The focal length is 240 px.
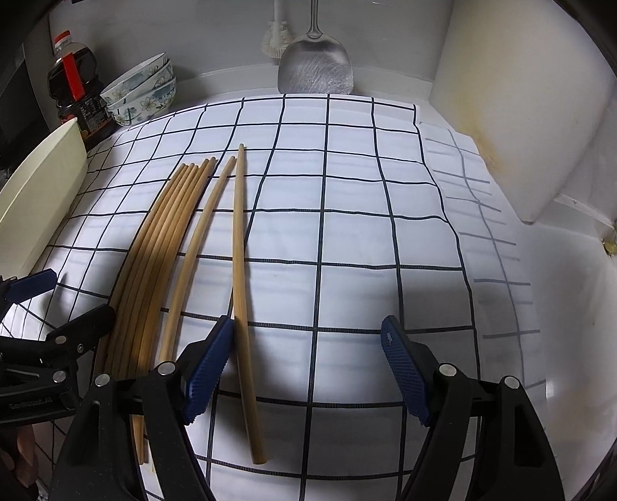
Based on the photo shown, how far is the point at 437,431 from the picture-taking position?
0.143 ft

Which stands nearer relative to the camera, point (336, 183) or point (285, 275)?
point (285, 275)

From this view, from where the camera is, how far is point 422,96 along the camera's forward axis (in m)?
0.313

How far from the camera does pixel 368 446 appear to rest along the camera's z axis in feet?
0.276

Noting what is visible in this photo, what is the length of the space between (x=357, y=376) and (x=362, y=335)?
0.022 m

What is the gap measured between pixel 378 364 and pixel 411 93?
402 millimetres

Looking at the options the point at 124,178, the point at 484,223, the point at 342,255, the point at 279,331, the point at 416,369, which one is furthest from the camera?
the point at 124,178

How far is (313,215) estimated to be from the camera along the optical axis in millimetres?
160

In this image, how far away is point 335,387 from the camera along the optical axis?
103 millimetres

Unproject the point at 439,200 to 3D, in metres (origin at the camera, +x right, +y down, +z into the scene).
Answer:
(0.102, -0.040, 0.167)

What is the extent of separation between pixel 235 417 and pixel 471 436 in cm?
12.8

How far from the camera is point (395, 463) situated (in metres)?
0.077

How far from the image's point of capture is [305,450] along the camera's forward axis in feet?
0.276

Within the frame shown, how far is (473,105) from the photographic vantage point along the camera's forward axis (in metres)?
0.209

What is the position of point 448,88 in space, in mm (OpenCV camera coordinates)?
(204, -242, 253)

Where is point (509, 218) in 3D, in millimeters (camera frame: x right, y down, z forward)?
(193, -34, 171)

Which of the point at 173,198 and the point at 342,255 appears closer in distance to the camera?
the point at 342,255

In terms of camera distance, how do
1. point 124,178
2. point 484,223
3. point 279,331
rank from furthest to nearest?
1. point 124,178
2. point 484,223
3. point 279,331

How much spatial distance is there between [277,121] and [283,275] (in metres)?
0.171

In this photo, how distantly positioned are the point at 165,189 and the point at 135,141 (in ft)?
0.448

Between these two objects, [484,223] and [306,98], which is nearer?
[484,223]

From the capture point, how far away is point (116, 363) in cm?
9.7

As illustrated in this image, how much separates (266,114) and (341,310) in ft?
0.695
